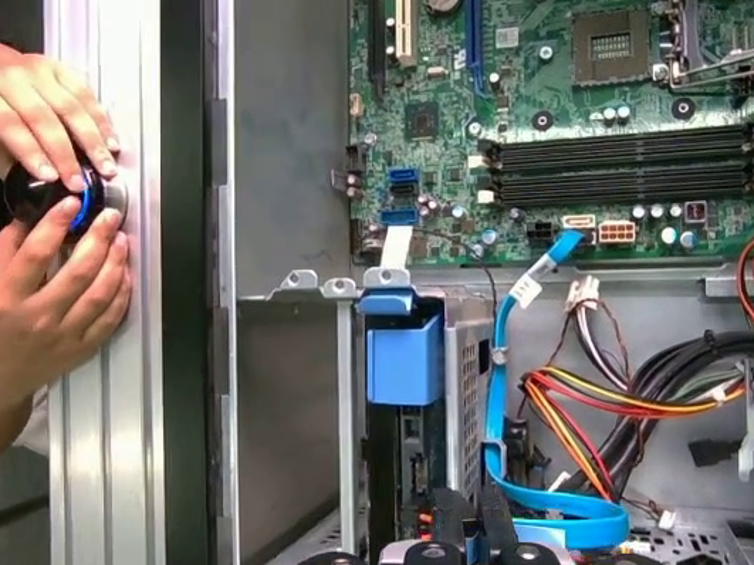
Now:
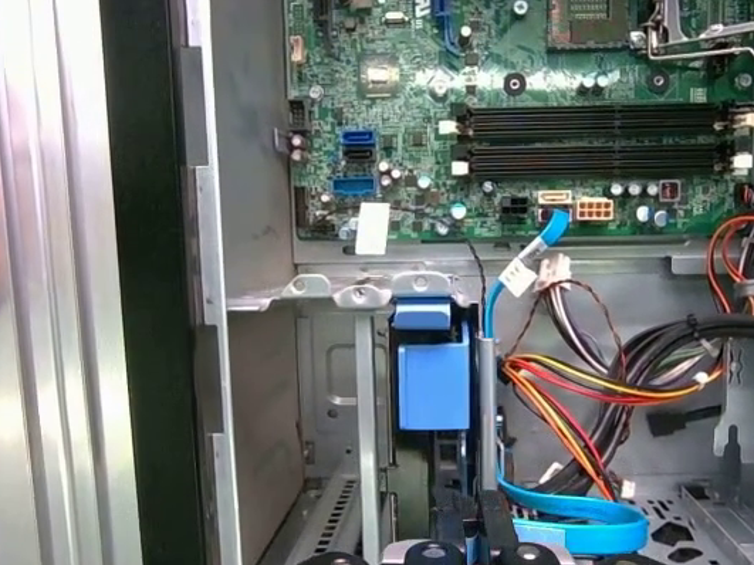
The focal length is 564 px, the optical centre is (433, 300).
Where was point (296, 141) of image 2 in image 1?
[350, 180]
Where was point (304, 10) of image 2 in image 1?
[363, 72]
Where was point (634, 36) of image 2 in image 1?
[656, 68]
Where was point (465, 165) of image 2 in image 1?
[490, 194]
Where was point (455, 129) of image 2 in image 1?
[482, 163]
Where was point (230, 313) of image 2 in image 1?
[241, 300]
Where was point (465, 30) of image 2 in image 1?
[493, 76]
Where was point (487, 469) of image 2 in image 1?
[451, 447]
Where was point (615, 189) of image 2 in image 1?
[637, 212]
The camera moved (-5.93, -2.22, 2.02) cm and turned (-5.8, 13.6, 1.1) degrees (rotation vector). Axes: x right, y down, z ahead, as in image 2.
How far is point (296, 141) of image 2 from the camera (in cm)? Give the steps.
Same point in image 1: (350, 180)
Lens distortion: small
Corrected for the turn = (350, 180) rotated by (5.8, -13.6, -1.1) degrees = (198, 111)
Parallax in x = 198 - 296 = -98 px
Pixels from centre = 198 - 433 = -235 px
Depth = (focal length * move right - pixels from centre * move ahead) / parallax = (564 * (-5.93) - (-235) * 2.02) / (-98) = (-3344.52 - (-474.7)) / (-98) = -2869.82 / (-98) = 29.3 cm
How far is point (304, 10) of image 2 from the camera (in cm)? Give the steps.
Same point in image 1: (363, 72)
Lens distortion: small
Corrected for the turn = (363, 72) rotated by (5.8, -13.6, -1.1) degrees = (207, -12)
Parallax in x = 207 - 304 = -97 px
Pixels from centre = 207 - 433 = -226 px
Depth = (focal length * move right - pixels from centre * move ahead) / parallax = (564 * (-5.93) - (-226) * 2.02) / (-97) = (-3344.52 - (-456.52)) / (-97) = -2888 / (-97) = 29.8 cm
